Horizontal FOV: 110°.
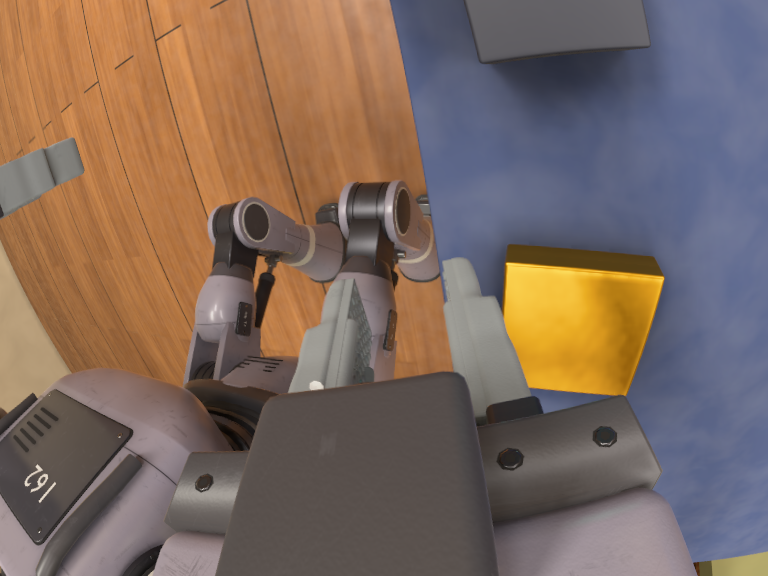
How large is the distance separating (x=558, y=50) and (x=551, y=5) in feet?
0.068

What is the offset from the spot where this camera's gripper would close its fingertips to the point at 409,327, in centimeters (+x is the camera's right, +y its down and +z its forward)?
(7.6, 12.6, 115.0)

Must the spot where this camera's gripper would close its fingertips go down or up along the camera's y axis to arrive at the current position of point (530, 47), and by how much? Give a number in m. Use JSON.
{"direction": "up", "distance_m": 0.108}

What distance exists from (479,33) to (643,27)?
0.074 metres

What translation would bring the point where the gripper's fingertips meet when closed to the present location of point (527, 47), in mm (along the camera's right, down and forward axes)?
(54, -108, -15)

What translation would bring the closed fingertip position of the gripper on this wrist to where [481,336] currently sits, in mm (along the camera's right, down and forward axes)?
(18, 9, -52)

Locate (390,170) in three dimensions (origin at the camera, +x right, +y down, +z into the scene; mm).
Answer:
(18, -317, 1045)

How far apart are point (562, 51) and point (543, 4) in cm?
2.2

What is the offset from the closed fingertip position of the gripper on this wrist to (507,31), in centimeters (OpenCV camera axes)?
(4.5, -11.5, -1.6)

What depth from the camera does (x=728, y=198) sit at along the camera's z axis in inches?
6.93

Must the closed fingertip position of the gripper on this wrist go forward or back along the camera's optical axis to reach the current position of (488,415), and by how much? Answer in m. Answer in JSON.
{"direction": "back", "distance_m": 0.076}

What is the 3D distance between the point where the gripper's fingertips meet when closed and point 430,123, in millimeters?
123

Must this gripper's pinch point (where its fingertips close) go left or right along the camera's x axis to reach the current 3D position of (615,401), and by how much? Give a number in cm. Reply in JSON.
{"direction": "right", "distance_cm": 3.6}

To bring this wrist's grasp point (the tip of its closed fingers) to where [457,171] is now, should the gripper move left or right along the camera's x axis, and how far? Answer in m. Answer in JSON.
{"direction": "right", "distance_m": 0.037}

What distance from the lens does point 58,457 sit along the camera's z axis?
0.274 m

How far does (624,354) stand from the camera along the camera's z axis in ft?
0.744

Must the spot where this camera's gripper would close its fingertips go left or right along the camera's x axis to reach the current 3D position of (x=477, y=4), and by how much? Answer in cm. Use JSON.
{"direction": "right", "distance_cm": 3.2}

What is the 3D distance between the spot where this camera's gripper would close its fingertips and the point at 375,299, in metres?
0.446

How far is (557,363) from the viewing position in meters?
0.248

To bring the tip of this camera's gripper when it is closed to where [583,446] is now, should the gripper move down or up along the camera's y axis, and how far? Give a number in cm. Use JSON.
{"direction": "down", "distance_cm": 2.3}
